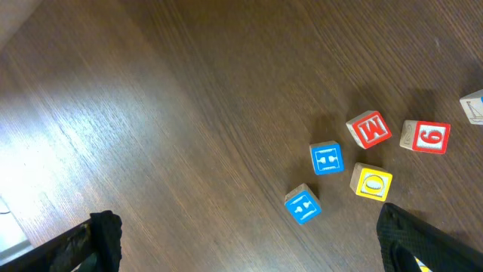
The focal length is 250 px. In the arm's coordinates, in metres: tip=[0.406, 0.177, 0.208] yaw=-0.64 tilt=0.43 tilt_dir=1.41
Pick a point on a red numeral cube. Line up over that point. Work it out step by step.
Red numeral cube: at (425, 135)
Where the gripper would land: (277, 151)
Error right in the image ≈ 0.148 m
Error up in the image ≈ 0.025 m
Image right, in the arm's axes = (cos(yaw), sin(yaw)) = (cos(-0.64), sin(-0.64)) = (0.802, -0.597)
Image up, in the arm's axes = (-sin(yaw), cos(yaw)) = (0.597, 0.802)
Move = error right · image right + error up · image up = 0.148 · (0.802, -0.597) + 0.025 · (0.597, 0.802) = (0.134, -0.068) m
Target = tip + move = (0.406, 0.177) + (0.134, -0.068) = (0.540, 0.109) m
Length of the move = √(0.134² + (-0.068)²) = 0.150 m
Lined up before the move (within 0.02 m)? 0.150 ≥ 0.02, so no
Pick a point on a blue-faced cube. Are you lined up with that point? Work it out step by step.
Blue-faced cube: at (327, 161)
Where the gripper would land: (277, 151)
Error right in the image ≈ 0.057 m
Error up in the image ≈ -0.004 m
Image right, in the arm's axes = (cos(yaw), sin(yaw)) = (cos(-0.64), sin(-0.64)) = (0.802, -0.597)
Image up, in the arm's axes = (-sin(yaw), cos(yaw)) = (0.597, 0.802)
Move = error right · image right + error up · image up = 0.057 · (0.802, -0.597) + (-0.004) · (0.597, 0.802) = (0.043, -0.037) m
Target = tip + move = (0.406, 0.177) + (0.043, -0.037) = (0.449, 0.140) m
Length of the move = √(0.043² + (-0.037)²) = 0.057 m
Lined up (within 0.02 m)? 0.057 ≥ 0.02, so no
